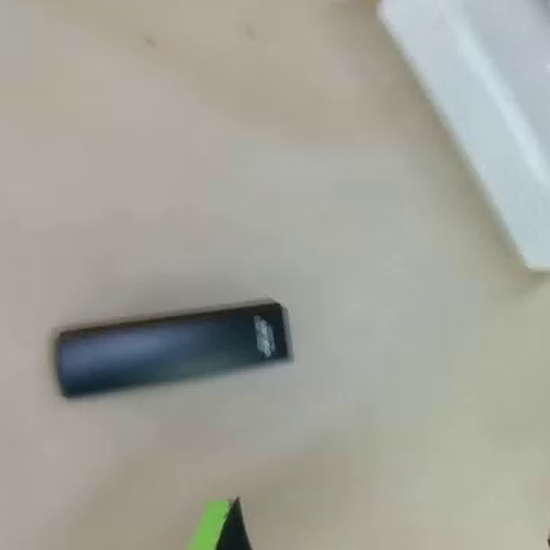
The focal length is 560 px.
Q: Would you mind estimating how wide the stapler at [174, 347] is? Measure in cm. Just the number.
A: 3.0
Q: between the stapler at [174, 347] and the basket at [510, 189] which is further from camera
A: basket
